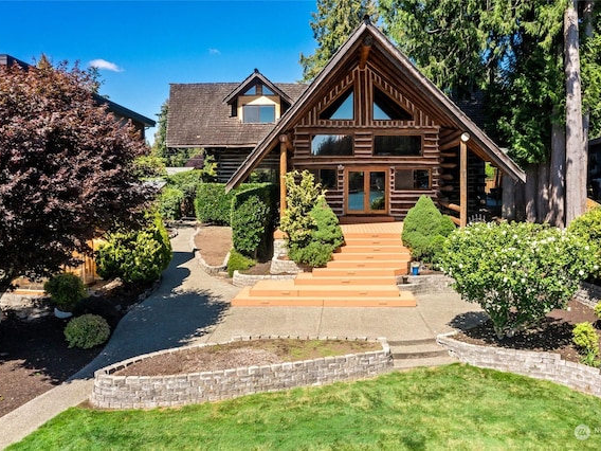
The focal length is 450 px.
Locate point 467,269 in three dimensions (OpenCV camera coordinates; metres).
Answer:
(3.23, 0.85, 8.58)

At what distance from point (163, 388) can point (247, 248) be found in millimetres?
7851

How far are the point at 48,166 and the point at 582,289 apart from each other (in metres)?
12.9

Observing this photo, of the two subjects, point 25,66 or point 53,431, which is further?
point 25,66

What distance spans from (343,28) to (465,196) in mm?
31827

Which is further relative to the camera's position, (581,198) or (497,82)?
(497,82)

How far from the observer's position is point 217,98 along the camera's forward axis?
91.7 feet

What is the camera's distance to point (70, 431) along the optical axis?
21.6 ft

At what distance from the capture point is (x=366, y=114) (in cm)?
1732

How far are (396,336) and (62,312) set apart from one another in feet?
25.8

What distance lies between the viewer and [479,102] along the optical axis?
25.2 m

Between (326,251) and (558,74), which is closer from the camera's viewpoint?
(326,251)

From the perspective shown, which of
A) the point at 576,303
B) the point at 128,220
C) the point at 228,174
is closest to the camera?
the point at 128,220

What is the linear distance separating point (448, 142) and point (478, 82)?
4.49 m

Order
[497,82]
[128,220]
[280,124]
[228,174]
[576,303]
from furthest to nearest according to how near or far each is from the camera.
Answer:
[228,174] → [497,82] → [280,124] → [576,303] → [128,220]

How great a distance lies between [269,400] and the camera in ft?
24.1

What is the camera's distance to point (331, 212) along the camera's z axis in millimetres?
14413

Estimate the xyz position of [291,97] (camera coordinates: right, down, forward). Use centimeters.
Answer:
(-53, -773, 2720)

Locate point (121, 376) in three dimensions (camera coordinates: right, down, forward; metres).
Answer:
(-2.96, 2.49, 7.50)

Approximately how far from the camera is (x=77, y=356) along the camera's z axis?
927 cm

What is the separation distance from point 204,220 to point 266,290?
1275 centimetres

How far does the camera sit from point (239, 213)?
14.9 meters

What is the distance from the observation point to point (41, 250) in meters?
7.95
